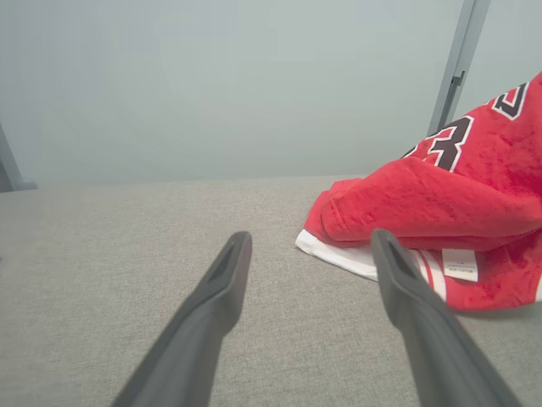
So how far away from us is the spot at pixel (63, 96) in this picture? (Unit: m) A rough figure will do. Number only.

0.59

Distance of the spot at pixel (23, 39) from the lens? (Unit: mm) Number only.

532

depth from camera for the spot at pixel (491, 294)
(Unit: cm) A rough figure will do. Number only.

22

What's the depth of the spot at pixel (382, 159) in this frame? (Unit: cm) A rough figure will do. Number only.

76

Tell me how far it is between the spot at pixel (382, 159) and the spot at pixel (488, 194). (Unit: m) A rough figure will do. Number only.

0.59

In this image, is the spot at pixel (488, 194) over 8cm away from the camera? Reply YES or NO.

YES

